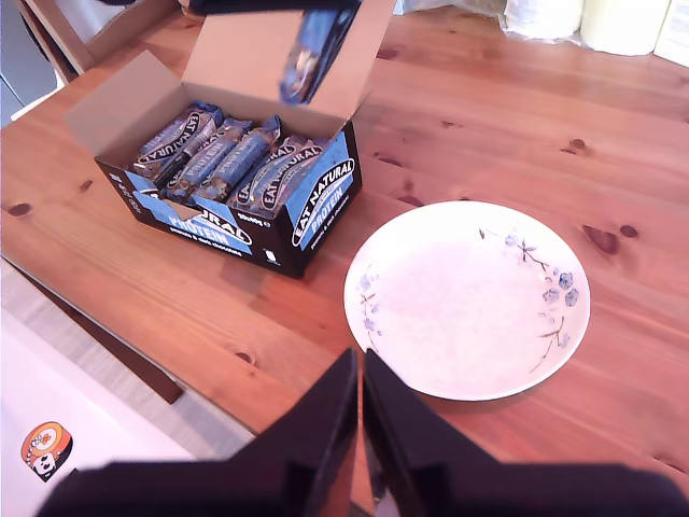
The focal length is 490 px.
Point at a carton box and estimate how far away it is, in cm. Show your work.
Location: (238, 59)
Edges: (91, 92), (354, 140)
Apparent size = √((354 − 91)² + (140 − 92)²) = 267 px
True size ≈ 28.4 cm
Depth = focal length × true size ÷ apparent size = 490 × 28.4 ÷ 267 = 52.1 cm
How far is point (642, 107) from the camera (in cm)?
55.6
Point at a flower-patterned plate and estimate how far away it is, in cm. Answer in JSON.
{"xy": [467, 293], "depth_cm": 42.8}
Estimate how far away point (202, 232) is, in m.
0.492
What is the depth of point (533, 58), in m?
0.647
